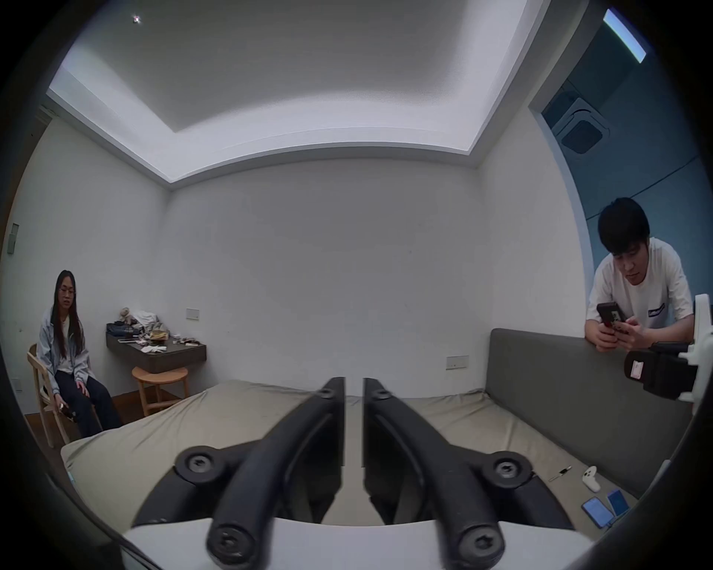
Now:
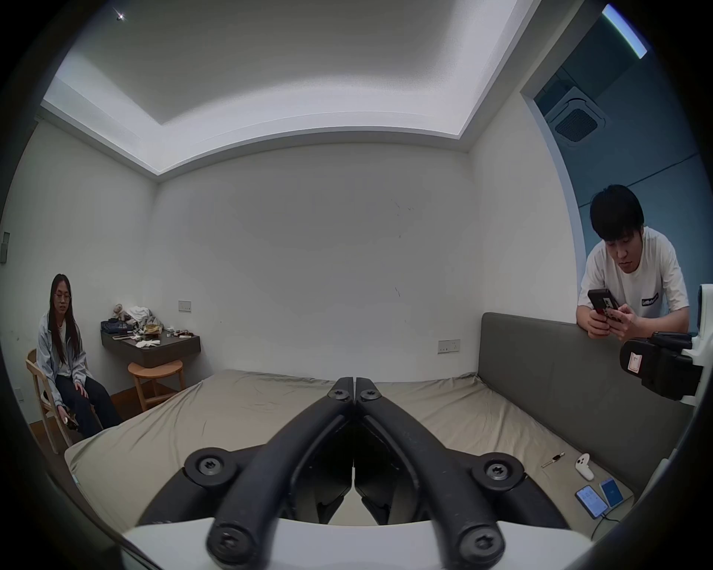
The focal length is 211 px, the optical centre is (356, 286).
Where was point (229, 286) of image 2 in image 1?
[238, 297]
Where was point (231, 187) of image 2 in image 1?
[243, 198]
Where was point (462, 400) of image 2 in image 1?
[469, 416]
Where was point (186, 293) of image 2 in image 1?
[195, 301]
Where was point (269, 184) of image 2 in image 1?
[281, 197]
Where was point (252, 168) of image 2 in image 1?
[265, 180]
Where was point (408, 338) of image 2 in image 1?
[417, 354]
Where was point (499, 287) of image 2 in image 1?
[508, 302]
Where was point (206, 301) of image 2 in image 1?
[214, 311]
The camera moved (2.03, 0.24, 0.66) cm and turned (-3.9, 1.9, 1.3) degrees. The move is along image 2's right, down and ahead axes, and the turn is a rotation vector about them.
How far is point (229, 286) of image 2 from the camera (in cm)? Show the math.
Match in image 1: (238, 297)
Lens distortion: too large to triangulate
Depth by eye ~ 146.9 cm
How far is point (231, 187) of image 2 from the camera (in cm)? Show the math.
Match in image 1: (243, 198)
Lens distortion: too large to triangulate
Depth by eye ~ 151.0 cm
